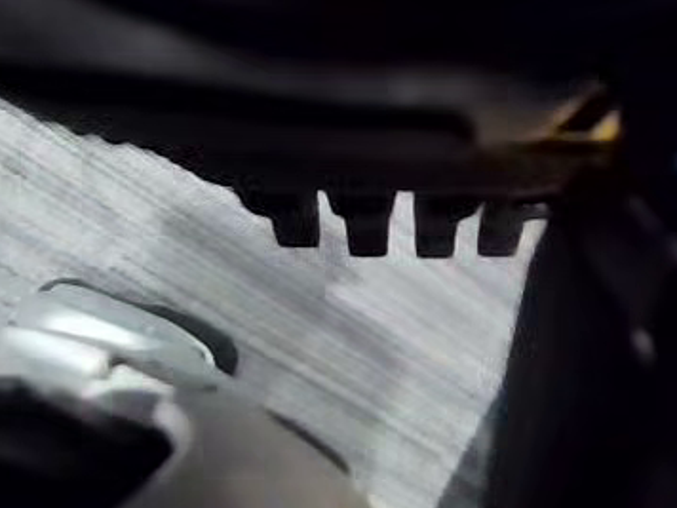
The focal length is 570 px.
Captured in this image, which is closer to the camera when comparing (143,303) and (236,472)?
(236,472)

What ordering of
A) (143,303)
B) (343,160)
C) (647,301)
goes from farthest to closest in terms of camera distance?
(143,303), (343,160), (647,301)

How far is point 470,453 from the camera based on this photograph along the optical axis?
71.3 centimetres

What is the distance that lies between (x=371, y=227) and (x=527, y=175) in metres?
0.083

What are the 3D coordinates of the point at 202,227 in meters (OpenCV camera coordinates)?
(-0.139, -0.026, 0.620)

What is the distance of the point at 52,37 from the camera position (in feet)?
0.177

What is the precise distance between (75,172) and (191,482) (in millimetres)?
580

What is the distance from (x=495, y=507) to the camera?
65 millimetres

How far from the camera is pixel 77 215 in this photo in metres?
0.588

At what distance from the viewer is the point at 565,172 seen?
0.063m

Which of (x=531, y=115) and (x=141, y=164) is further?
(x=141, y=164)

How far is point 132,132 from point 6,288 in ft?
1.909

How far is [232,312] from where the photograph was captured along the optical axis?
626 millimetres

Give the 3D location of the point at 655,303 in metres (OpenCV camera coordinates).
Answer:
(0.027, 0.004, 0.046)

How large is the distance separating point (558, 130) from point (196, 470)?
0.191ft

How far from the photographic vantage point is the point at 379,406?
2.215 feet

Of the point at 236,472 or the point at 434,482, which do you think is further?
the point at 434,482

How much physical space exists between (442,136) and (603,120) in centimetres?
1.7

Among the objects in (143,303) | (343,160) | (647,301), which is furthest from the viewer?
(143,303)

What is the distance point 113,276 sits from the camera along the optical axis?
595mm

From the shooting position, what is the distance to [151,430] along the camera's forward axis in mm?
77

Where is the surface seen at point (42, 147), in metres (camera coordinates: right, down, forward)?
(-0.273, -0.097, 0.583)

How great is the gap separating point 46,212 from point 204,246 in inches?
5.61
